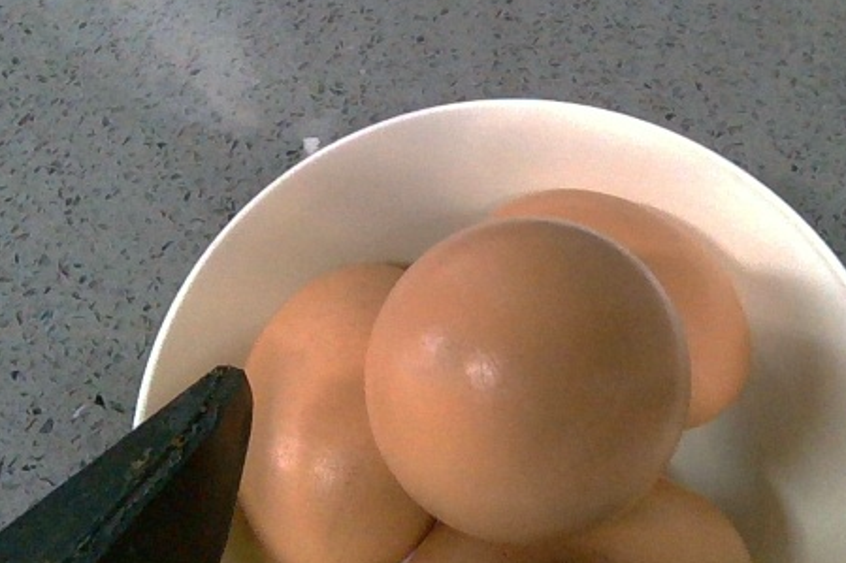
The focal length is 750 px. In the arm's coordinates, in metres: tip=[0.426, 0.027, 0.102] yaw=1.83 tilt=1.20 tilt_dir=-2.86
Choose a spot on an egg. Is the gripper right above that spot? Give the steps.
Egg: pixel (334, 522)
Where the gripper would land: (539, 388)
Error right in the picture ≈ -0.031 m
Error up in the picture ≈ -0.010 m
Picture right, in the arm's axes = (cos(yaw), sin(yaw)) = (cos(1.83), sin(1.83)) = (-0.256, 0.967)
Picture up, in the arm's axes = (-sin(yaw), cos(yaw)) = (-0.967, -0.256)
Move = error right · picture right + error up · picture up = -0.031 · (-0.256, 0.967) + (-0.010) · (-0.967, -0.256) = (0.018, -0.027) m
Target = tip + move = (0.426, 0.027) + (0.018, -0.027) = (0.444, 0.000) m
Distance to move = √(0.018² + (-0.027)²) = 0.032 m
Lined up (within 0.02 m)? 0.032 ≥ 0.02, so no
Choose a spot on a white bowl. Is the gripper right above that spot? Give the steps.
White bowl: pixel (782, 464)
Where the gripper would land: (539, 388)
Error right in the picture ≈ 0.043 m
Error up in the picture ≈ 0.003 m
Picture right, in the arm's axes = (cos(yaw), sin(yaw)) = (cos(1.83), sin(1.83)) = (-0.256, 0.967)
Picture up, in the arm's axes = (-sin(yaw), cos(yaw)) = (-0.967, -0.256)
Move = error right · picture right + error up · picture up = 0.043 · (-0.256, 0.967) + 0.003 · (-0.967, -0.256) = (-0.014, 0.041) m
Target = tip + move = (0.426, 0.027) + (-0.014, 0.041) = (0.412, 0.068) m
Distance to move = √((-0.014)² + 0.041²) = 0.043 m
Lined up (within 0.02 m)? 0.043 ≥ 0.02, so no
